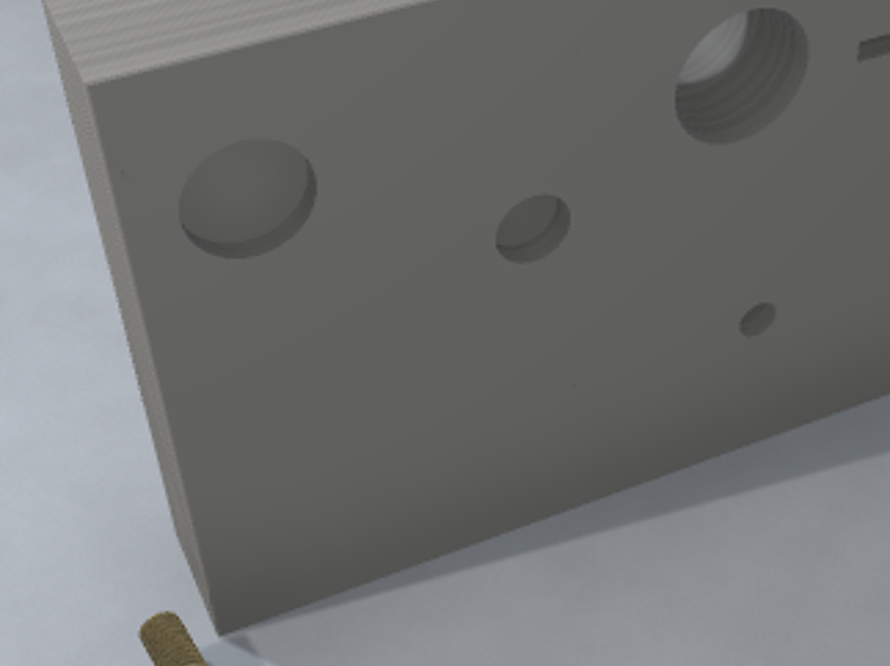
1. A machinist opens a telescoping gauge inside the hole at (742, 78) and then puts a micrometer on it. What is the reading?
about 3.2 centimetres
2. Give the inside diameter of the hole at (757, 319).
about 1.0 centimetres
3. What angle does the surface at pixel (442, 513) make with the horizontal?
about 90°
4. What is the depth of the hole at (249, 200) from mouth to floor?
about 0.5 centimetres
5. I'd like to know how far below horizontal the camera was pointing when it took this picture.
about 42°
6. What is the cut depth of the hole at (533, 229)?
about 0.7 centimetres
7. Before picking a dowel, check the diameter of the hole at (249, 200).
about 2.7 centimetres
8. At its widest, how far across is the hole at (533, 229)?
about 1.7 centimetres
